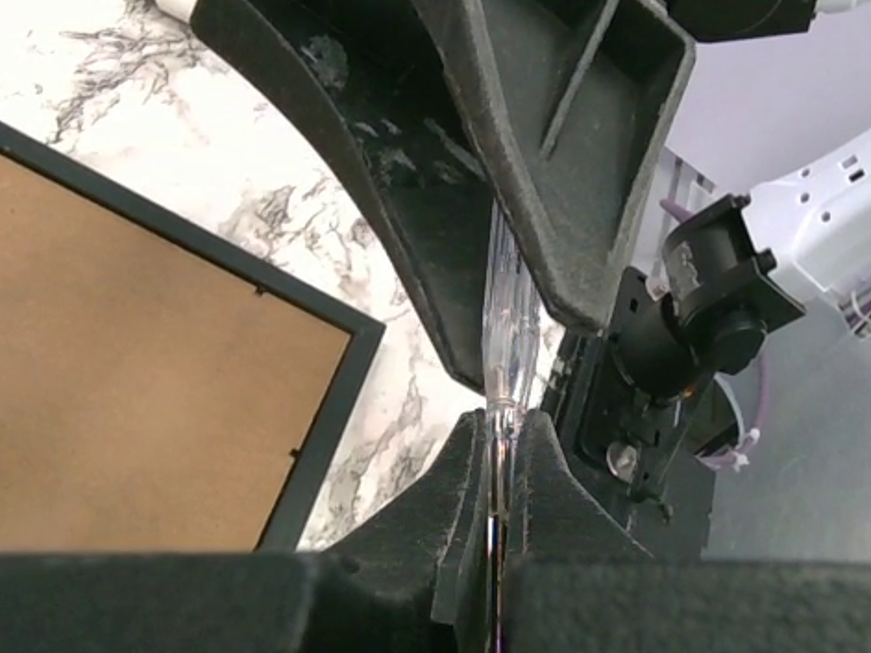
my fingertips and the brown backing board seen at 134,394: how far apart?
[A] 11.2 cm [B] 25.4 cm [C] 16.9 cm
[B]
